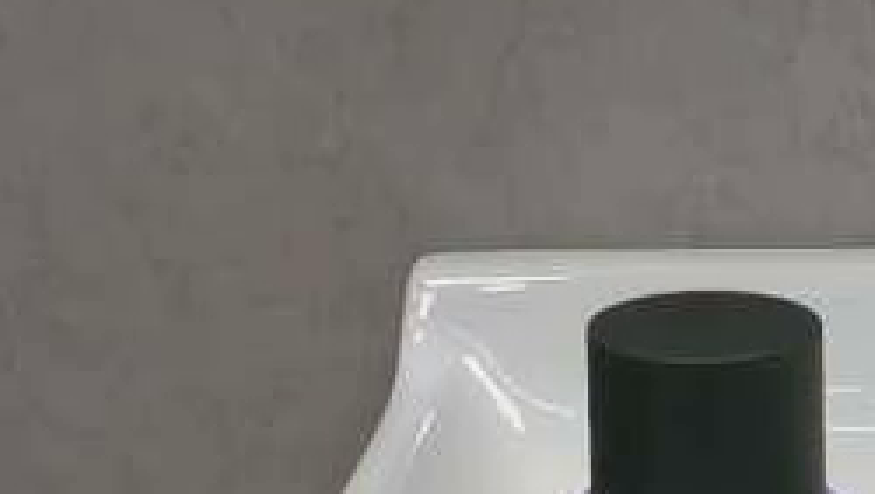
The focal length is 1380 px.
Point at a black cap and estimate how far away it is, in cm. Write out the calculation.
Position in the image: (705, 383)
Endpoints: (589, 416), (820, 416)
Size in pixels = 820 − 589 = 231 px
Physical size ≈ 3.3 cm
Depth = focal length × physical size / size in pixels = 1380 × 3.3 / 231 = 19.7 cm
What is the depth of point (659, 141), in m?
0.426
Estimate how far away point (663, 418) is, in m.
0.189
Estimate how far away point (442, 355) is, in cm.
40.2
